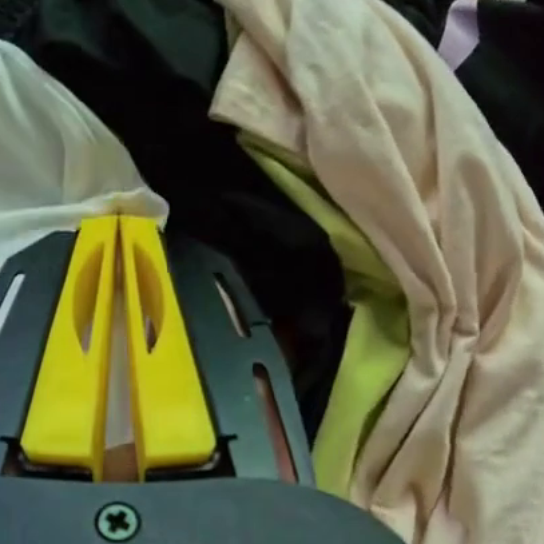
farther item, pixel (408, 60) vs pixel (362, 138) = pixel (408, 60)
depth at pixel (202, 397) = 7.1 cm
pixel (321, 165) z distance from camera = 17.1 cm
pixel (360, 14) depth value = 18.9 cm
